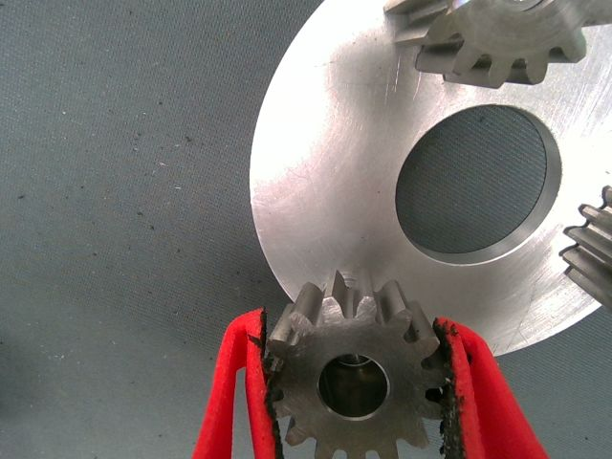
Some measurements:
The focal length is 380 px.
**Question:** What depth does the camera see the smaller gear seen at (357, 375) at?
**Answer:** 8.6 cm.

**Question:** What depth does the camera see the round plate seen at (325, 172) at?
**Answer:** 11.1 cm.

**Question:** Tell me how far into the scene the spot at pixel (409, 28) sits, measured from the camera.
**Answer:** 9.4 cm.

**Question:** So how far away from us is the spot at pixel (481, 321) in this picture?
**Answer:** 13.5 cm.

**Question:** Say how far the smaller gear seen at (357, 375) is from the round plate seen at (325, 172).
**Answer:** 5.7 cm.

